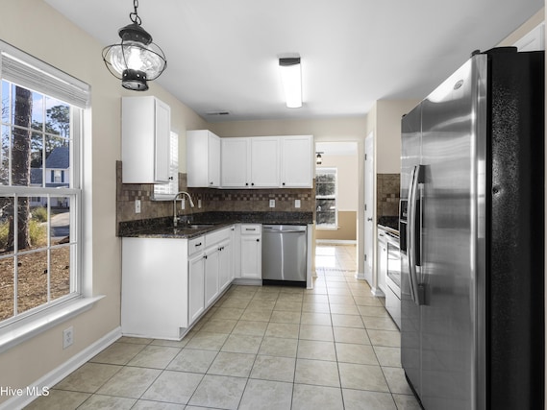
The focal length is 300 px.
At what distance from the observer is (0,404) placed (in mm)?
1637

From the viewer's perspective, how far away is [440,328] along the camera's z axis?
1.47m

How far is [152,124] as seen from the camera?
2.68 m

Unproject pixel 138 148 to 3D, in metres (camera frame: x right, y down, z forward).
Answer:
(-1.22, -0.52, 2.69)

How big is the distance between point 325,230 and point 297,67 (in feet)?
20.1

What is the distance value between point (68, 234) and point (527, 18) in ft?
12.1

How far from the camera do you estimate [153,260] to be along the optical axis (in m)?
2.67

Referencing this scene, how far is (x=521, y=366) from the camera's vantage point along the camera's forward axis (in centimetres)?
118

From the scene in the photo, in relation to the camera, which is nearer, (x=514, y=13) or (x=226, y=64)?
(x=514, y=13)

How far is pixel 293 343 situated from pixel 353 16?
261 cm

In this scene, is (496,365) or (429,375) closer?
(496,365)

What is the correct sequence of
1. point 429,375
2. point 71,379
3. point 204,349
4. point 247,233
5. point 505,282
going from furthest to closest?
point 247,233 > point 204,349 > point 71,379 > point 429,375 > point 505,282

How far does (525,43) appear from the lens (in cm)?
221

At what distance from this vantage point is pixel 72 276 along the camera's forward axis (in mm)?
2289

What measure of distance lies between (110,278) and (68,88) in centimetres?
153

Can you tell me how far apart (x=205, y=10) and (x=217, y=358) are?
101 inches

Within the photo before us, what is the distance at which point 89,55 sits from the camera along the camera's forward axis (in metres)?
2.31

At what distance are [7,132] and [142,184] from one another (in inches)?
51.2

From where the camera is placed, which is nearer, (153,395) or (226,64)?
(153,395)

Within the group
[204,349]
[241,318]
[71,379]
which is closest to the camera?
[71,379]

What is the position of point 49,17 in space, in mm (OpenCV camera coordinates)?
(-1490, -1246, 1962)

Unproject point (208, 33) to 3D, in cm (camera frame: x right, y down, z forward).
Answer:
(-51, -134, 233)

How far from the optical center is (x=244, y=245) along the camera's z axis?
4299 millimetres
